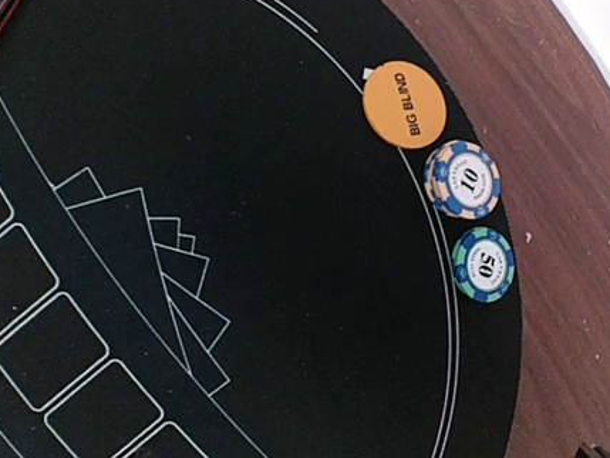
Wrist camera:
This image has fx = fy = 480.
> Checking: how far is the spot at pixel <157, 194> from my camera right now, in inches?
Around 8.0in.
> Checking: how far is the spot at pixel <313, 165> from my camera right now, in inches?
Around 8.9in.
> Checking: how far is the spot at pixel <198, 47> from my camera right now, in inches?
Around 8.5in.
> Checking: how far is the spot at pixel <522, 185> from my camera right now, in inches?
Around 10.6in.
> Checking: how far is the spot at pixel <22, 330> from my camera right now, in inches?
Around 7.0in.
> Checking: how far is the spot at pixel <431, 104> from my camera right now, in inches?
Around 9.7in.
